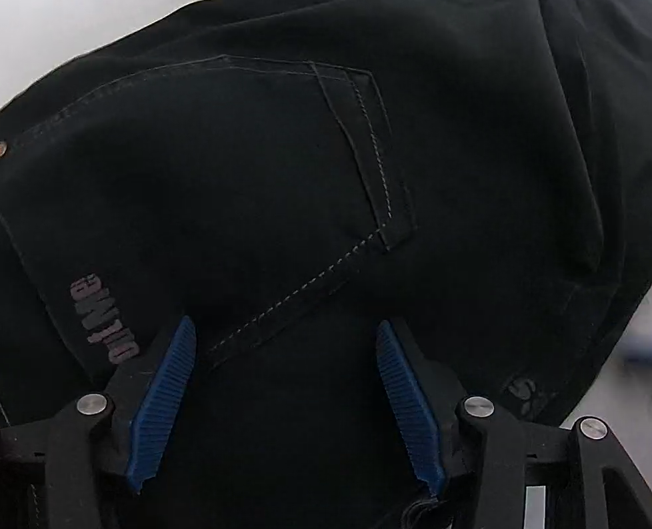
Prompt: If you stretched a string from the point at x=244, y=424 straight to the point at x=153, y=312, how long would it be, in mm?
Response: 42 mm

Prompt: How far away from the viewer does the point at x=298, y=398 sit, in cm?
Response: 12 cm

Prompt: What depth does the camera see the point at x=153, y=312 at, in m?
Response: 0.11 m

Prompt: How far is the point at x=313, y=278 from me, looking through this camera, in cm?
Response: 12 cm

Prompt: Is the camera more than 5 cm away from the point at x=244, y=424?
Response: yes

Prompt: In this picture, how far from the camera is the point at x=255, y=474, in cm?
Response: 10 cm

